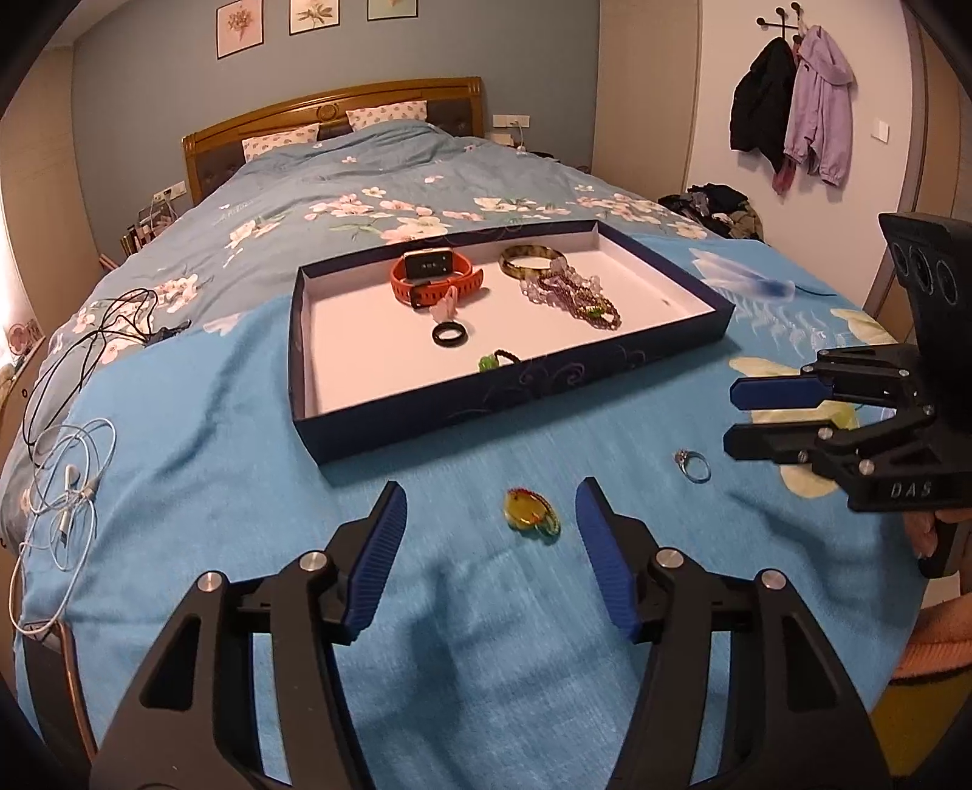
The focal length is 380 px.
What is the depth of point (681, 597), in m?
0.060
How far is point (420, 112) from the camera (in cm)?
157.8
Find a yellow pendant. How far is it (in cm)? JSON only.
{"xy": [530, 512], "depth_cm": 14.6}
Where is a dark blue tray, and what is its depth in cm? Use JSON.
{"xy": [517, 389], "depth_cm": 19.0}
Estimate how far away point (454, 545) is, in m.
0.143
